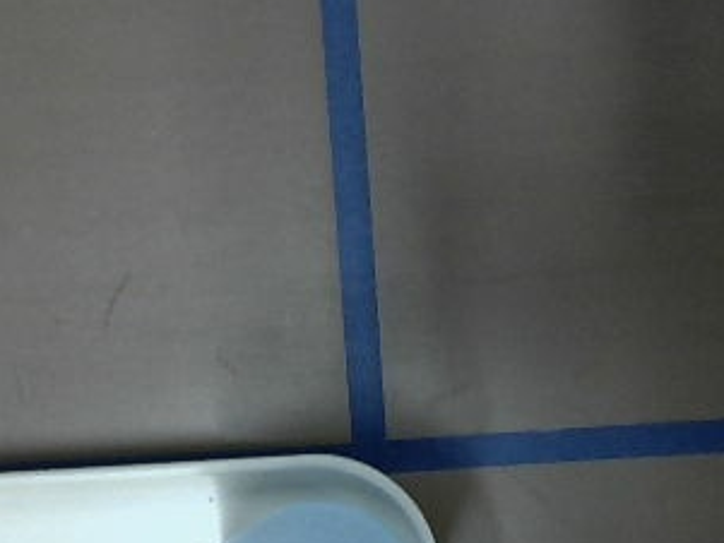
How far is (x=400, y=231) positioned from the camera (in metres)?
0.32

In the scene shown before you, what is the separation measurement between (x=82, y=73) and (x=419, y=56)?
9.3 cm

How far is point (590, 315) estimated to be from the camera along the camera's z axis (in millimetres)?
311

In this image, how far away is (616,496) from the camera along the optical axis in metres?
0.32

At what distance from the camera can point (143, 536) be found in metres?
0.33

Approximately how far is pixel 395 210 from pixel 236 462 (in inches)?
3.33

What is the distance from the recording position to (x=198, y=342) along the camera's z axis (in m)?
0.32

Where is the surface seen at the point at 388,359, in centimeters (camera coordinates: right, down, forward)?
(0.8, 2.5, 31.9)

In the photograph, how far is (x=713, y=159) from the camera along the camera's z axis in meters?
0.30

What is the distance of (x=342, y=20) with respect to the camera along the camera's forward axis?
31.2 cm

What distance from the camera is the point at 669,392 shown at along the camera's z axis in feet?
1.02

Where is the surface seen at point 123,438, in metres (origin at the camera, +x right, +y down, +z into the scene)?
(-0.069, 0.049, 0.328)

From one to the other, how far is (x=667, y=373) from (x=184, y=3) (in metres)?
0.17

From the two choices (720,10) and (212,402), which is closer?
(720,10)

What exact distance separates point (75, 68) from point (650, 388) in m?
0.18

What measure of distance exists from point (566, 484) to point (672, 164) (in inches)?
3.78

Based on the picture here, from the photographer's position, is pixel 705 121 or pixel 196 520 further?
pixel 196 520

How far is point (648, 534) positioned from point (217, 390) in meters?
0.13

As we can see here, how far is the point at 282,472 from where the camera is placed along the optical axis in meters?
0.32

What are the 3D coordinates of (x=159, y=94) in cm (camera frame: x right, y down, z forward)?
(-5.5, -4.9, 31.9)
